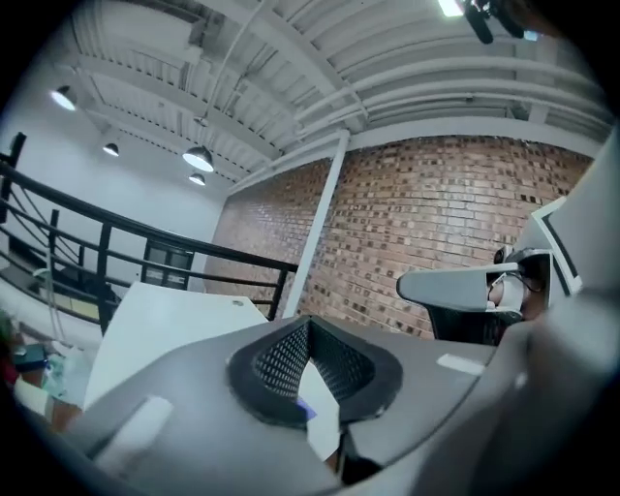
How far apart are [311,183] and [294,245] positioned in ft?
2.722

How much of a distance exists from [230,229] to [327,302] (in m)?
3.706

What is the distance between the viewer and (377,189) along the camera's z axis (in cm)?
115.0

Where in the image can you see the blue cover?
(302,409)

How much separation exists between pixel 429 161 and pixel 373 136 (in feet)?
2.381

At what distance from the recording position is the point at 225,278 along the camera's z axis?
1029 millimetres

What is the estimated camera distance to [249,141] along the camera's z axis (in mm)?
2304

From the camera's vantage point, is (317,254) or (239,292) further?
(239,292)

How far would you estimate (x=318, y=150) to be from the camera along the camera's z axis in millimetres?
1868

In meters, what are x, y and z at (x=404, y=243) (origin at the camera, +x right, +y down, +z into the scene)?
(0.651, -0.008, 0.909)

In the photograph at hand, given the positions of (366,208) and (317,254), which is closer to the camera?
(366,208)

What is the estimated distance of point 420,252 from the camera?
821mm

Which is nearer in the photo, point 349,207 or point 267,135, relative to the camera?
point 349,207

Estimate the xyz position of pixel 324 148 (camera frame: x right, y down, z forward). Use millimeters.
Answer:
(192, -1315, 1787)

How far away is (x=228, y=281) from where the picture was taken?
1039 millimetres

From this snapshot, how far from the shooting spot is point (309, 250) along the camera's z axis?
1.286 meters

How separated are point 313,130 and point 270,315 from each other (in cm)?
217.7

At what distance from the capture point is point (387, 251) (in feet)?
3.221
